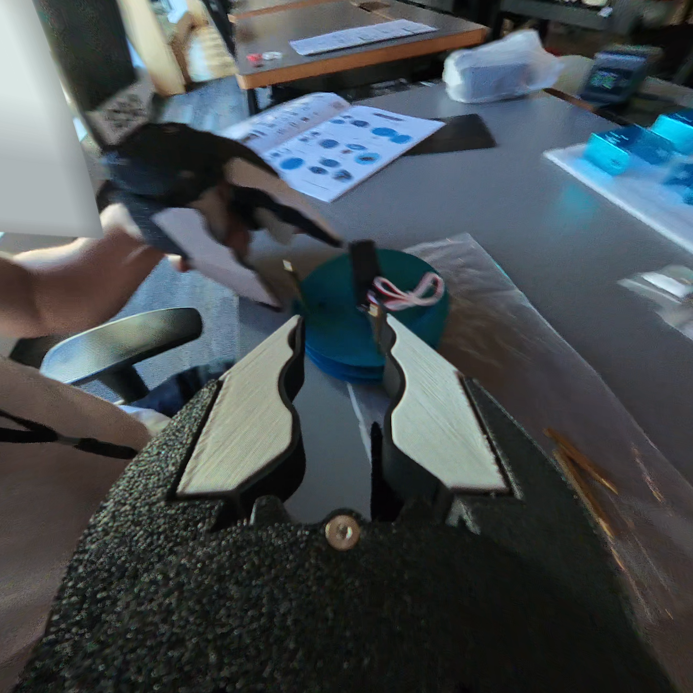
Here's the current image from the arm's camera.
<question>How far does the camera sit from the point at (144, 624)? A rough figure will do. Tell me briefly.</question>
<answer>From where the picture was taken, the point at (144, 624) is about 4 cm away.</answer>
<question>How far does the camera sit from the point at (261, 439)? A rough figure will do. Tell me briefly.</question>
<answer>From where the picture was taken, the point at (261, 439) is about 7 cm away.</answer>
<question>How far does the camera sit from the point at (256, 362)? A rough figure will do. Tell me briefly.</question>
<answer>From where the picture was taken, the point at (256, 362) is about 10 cm away.</answer>
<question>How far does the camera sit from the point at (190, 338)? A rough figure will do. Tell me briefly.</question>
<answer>From where the picture was taken, the point at (190, 338) is about 45 cm away.</answer>
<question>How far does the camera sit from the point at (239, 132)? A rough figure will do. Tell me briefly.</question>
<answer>From where the picture was taken, the point at (239, 132) is about 55 cm away.</answer>
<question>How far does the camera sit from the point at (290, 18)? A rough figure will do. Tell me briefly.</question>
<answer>From where the picture was taken, the point at (290, 18) is about 136 cm away.</answer>
